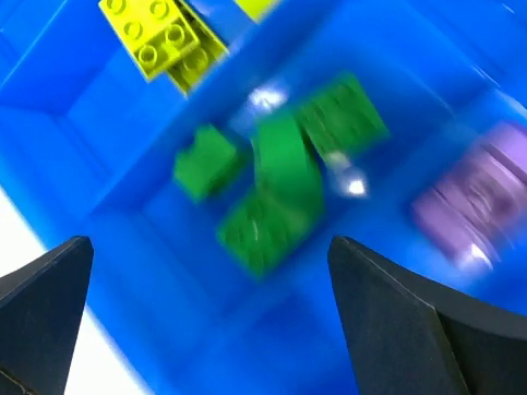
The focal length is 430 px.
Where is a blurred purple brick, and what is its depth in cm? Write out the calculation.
Position in the image: (488, 194)
Opposite edges: (458, 161), (523, 230)
Size in the image = sqrt((523 - 458)^2 + (230 - 161)^2) = 95 px
True size ≈ 3.8 cm
Depth = focal length * true size / size in the image = 430 * 3.8 / 95 = 17.2 cm
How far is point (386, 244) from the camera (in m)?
0.212
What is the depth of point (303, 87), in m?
0.223
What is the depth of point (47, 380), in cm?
10.9
